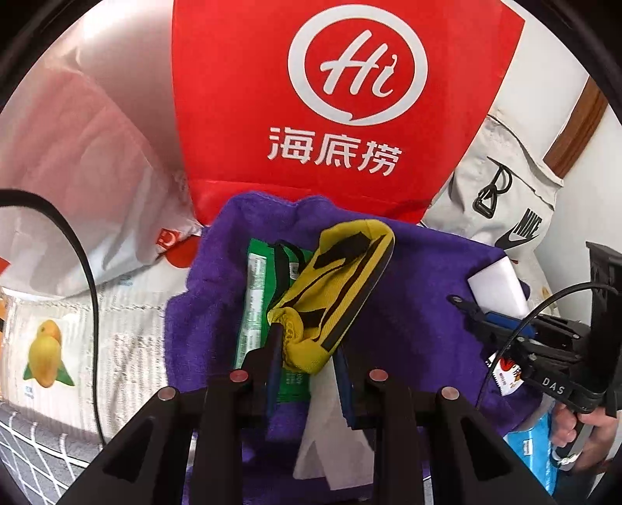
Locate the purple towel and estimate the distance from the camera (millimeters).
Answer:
(420, 295), 208 millimeters

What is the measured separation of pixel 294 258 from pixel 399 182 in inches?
4.27

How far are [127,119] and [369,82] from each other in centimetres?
16.8

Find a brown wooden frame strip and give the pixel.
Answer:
[579, 128]

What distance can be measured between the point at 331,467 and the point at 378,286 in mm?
150

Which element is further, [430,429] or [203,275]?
[203,275]

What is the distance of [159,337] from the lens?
149 millimetres

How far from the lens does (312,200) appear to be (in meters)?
0.184

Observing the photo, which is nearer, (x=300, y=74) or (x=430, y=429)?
(x=430, y=429)

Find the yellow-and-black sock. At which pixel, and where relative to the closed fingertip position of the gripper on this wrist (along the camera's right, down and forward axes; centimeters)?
(334, 288), offset (1.4, -2.6, -1.0)

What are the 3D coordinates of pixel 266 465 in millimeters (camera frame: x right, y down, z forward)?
(-24, 114, 103)

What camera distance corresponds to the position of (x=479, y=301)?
0.213m

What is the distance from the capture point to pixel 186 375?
10.8 cm

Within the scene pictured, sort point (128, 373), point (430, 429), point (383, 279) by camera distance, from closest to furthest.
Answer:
point (430, 429) < point (128, 373) < point (383, 279)

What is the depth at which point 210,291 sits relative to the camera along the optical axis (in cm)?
13.6

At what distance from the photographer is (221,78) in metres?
0.100

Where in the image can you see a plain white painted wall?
(583, 194)

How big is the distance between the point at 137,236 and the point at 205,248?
60mm

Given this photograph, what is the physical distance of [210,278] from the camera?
5.52 inches

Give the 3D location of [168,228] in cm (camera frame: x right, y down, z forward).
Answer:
(-12.3, -3.7, 18.6)

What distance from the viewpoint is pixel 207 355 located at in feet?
0.388
